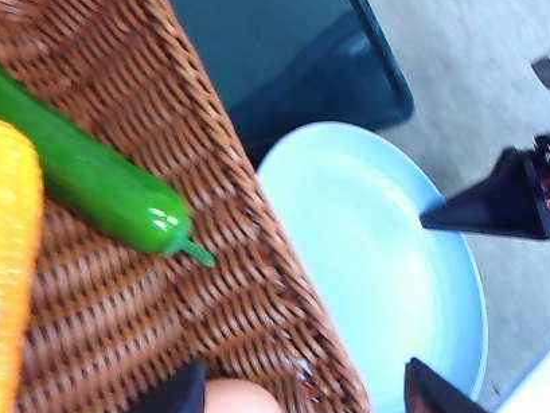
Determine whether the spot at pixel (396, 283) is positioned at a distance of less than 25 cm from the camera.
No.

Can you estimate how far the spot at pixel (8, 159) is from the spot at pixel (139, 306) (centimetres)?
9.3 cm.

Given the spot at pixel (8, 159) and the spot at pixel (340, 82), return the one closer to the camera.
The spot at pixel (8, 159).

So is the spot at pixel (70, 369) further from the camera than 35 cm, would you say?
No.

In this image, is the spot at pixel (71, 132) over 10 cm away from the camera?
Yes.

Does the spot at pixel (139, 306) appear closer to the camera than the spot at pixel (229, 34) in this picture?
Yes.

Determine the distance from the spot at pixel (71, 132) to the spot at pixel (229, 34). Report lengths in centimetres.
16.5 cm.

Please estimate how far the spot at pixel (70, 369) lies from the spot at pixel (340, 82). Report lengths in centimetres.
28.7 cm.

